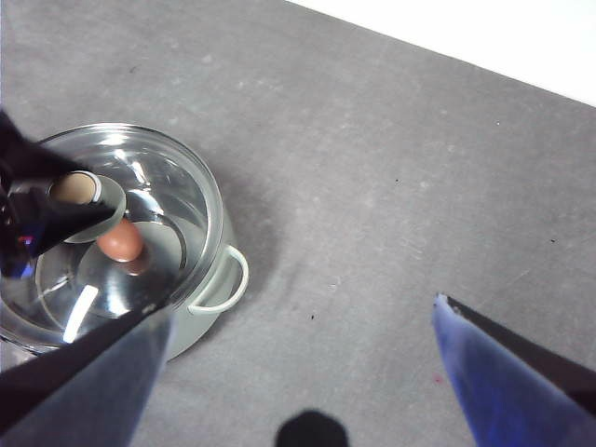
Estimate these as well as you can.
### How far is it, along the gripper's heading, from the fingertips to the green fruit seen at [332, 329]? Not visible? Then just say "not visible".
not visible

